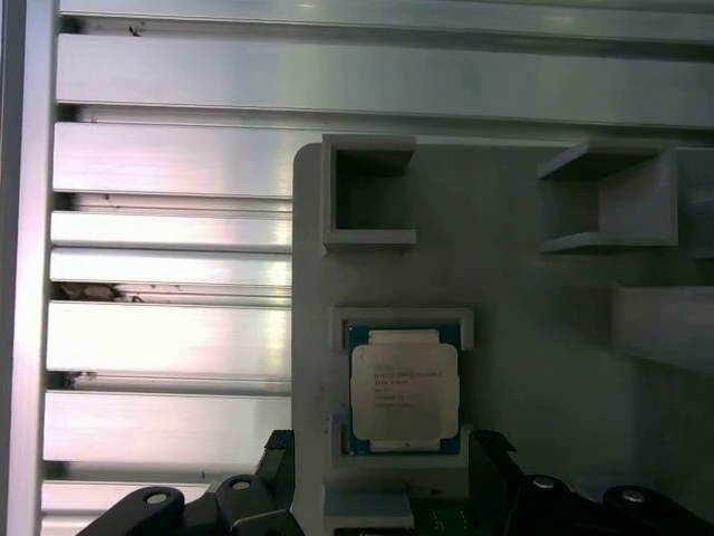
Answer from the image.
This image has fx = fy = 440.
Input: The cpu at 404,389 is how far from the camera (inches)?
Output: 6.9 inches
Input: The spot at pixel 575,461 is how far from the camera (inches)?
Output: 7.6 inches
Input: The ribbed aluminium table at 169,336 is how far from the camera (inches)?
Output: 7.7 inches
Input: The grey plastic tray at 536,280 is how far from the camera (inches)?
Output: 7.6 inches
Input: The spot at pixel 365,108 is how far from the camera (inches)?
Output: 7.8 inches
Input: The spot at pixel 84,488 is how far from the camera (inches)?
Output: 7.6 inches
